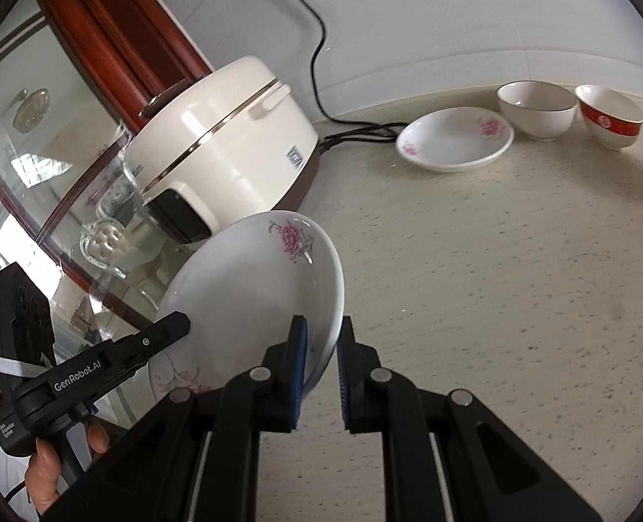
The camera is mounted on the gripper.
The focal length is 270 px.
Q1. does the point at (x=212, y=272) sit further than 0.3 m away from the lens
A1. no

